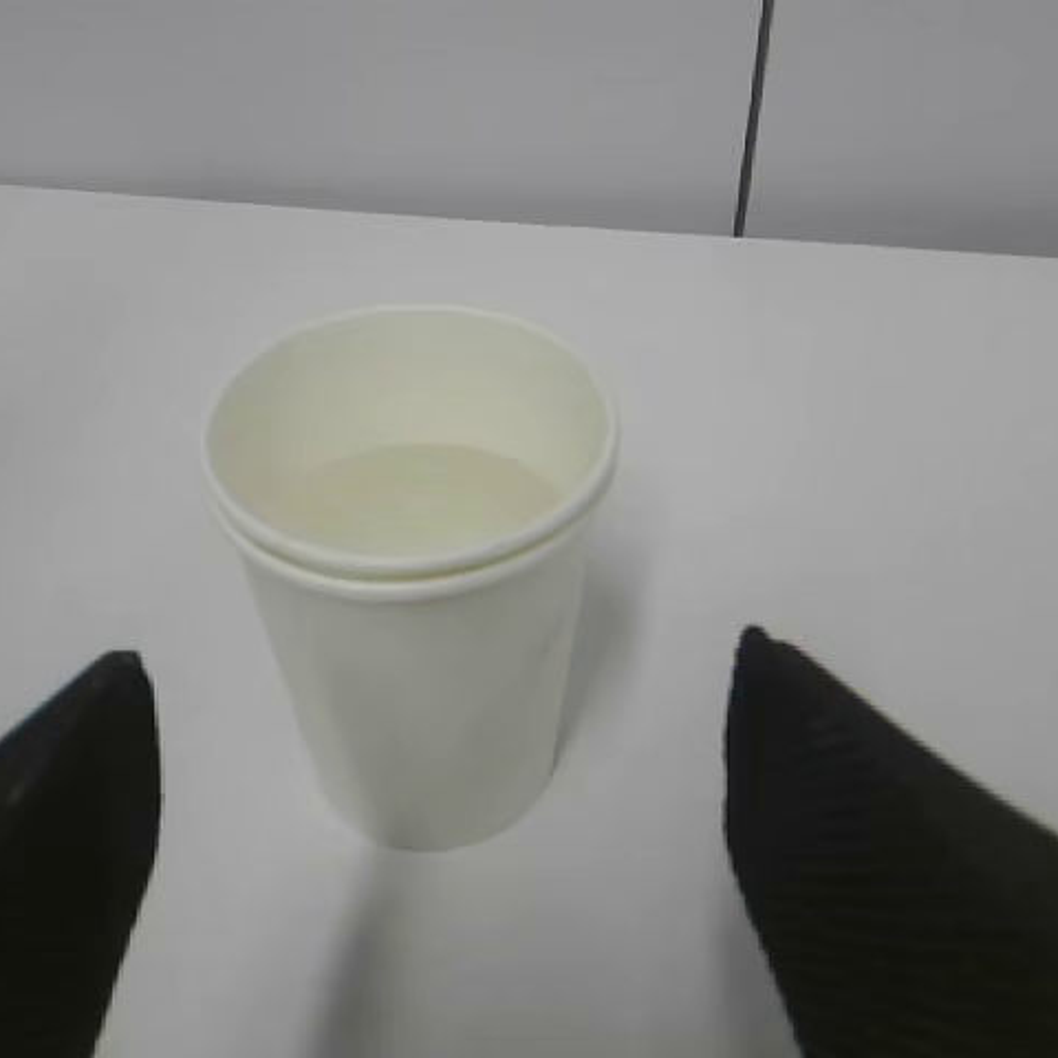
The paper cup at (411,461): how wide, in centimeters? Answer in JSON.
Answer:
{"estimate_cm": 6.2}
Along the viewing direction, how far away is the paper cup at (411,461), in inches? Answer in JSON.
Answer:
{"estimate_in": 8.6}
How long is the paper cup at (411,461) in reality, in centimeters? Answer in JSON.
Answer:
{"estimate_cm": 10.2}
